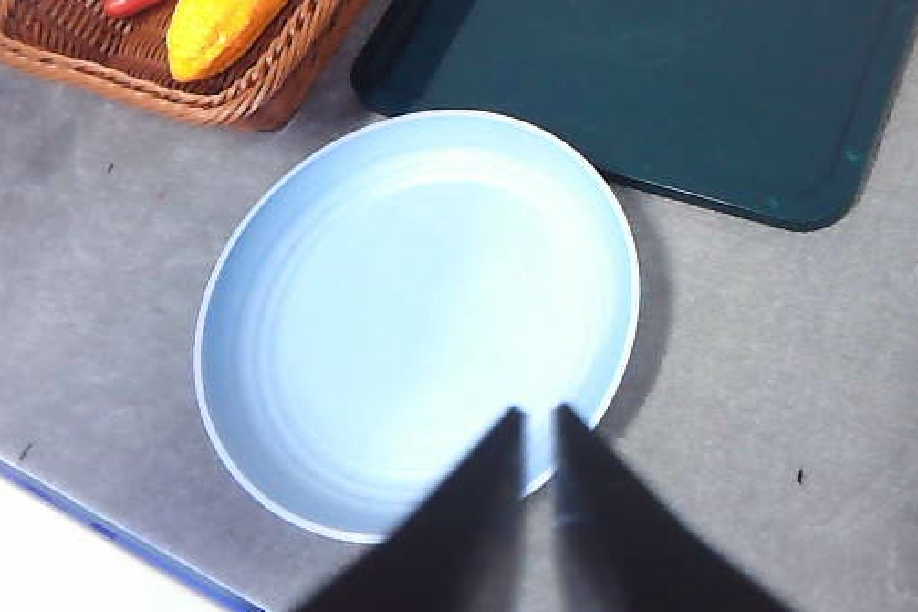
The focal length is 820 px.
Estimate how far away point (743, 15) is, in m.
0.41
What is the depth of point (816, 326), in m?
0.34
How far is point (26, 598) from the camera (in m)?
0.35
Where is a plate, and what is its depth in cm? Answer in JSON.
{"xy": [435, 278], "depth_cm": 38.3}
